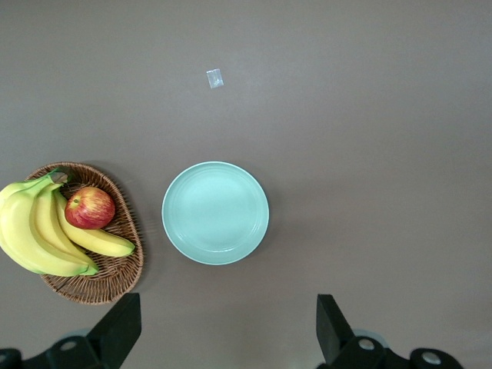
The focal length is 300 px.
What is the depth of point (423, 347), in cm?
63.3
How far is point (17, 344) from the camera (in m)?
0.627
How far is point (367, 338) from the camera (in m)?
0.109
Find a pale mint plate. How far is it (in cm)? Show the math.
Location: (216, 213)
Edges: (162, 213), (268, 213)
Size in pixels = 268 - 162 = 106 px
True size ≈ 19.7 cm
Depth = focal length × true size / size in pixels = 300 × 19.7 / 106 = 55.8 cm
